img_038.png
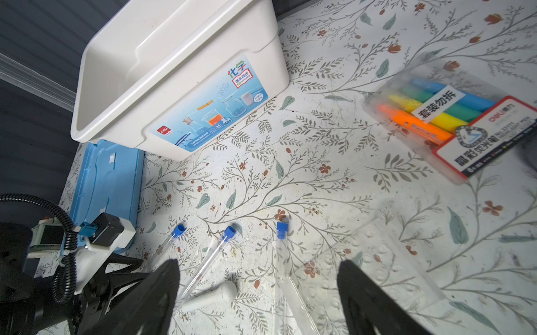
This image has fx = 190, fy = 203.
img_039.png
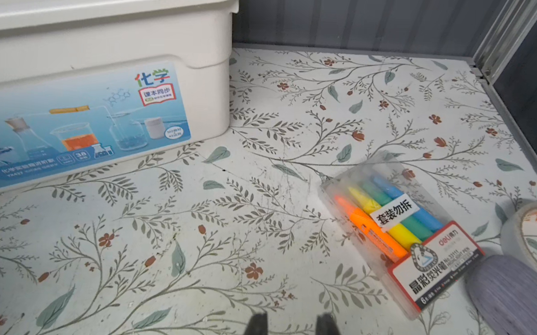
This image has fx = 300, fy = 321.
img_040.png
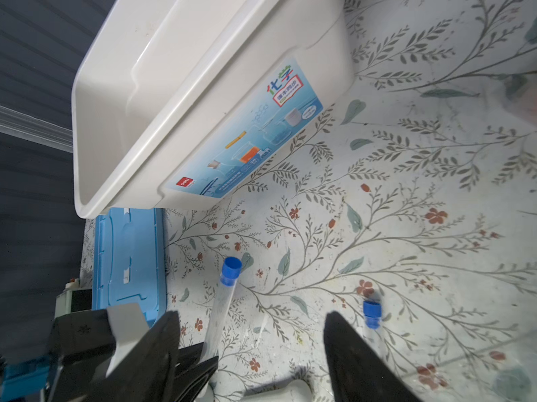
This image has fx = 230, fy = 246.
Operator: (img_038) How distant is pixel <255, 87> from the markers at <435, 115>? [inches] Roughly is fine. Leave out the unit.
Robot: 9
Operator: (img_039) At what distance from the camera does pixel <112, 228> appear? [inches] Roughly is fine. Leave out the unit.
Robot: 12
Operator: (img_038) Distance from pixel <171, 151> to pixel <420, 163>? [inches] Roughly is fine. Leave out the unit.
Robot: 15
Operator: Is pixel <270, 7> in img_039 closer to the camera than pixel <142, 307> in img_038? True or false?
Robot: false
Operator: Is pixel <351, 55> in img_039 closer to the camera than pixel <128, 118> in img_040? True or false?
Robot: false
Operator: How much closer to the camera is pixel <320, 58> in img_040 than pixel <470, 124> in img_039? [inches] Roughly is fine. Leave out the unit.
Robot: 7
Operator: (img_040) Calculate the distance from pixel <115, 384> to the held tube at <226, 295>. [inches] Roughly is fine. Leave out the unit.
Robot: 5
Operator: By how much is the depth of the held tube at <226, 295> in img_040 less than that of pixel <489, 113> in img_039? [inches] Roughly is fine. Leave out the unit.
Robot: 8
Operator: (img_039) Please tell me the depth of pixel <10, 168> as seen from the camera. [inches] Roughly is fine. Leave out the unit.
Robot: 12
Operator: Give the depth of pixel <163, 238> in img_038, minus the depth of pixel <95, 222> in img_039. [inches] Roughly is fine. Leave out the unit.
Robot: 2
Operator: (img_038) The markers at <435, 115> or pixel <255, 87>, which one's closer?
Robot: markers at <435, 115>
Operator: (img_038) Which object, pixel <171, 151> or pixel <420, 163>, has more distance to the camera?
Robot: pixel <171, 151>
